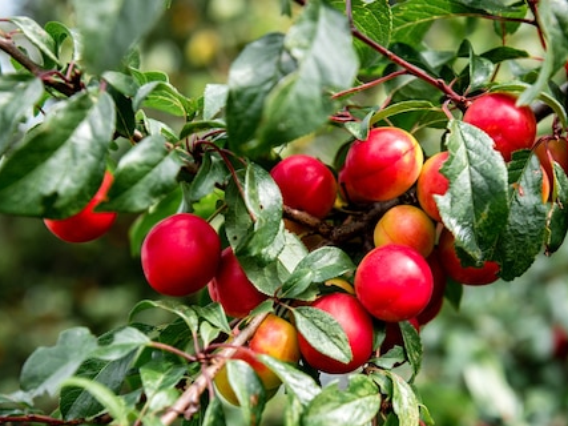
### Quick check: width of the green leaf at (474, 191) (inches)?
0.9 inches

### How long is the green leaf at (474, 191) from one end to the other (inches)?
1.7 inches

